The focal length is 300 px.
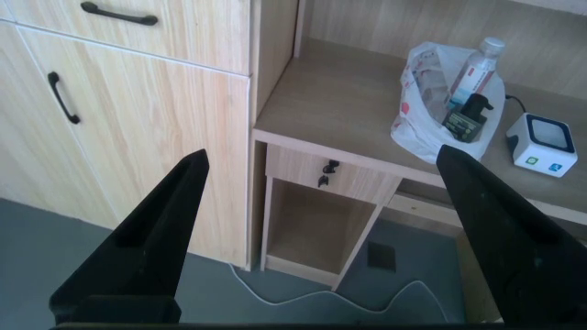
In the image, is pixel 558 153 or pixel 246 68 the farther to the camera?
pixel 558 153

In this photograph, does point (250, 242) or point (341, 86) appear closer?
point (341, 86)

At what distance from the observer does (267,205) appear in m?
0.727

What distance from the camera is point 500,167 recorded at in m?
0.560

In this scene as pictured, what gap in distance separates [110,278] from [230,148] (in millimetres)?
521

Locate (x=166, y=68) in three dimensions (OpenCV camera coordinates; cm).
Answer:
(-20.2, -16.5, 49.0)

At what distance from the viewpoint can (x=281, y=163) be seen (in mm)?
597

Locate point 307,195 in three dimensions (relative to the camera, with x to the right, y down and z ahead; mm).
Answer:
(54, 87, 1044)

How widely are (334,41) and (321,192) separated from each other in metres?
0.495

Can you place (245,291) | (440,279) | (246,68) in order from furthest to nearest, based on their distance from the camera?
(440,279) > (245,291) > (246,68)

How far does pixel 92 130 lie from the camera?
0.628 m

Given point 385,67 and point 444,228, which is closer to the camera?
point 385,67

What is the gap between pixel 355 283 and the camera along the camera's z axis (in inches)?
38.48

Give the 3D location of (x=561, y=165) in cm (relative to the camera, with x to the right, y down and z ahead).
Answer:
(48.1, -0.9, 54.0)

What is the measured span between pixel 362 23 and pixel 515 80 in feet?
1.332

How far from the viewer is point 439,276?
1022mm

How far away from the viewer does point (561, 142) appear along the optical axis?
1.793 ft

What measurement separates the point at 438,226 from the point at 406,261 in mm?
194

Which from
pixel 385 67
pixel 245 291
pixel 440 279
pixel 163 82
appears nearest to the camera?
pixel 163 82

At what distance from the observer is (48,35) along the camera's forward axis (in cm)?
49.5

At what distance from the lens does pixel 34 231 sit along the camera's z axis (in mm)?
936

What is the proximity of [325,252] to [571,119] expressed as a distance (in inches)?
27.28

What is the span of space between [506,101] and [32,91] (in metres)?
1.009
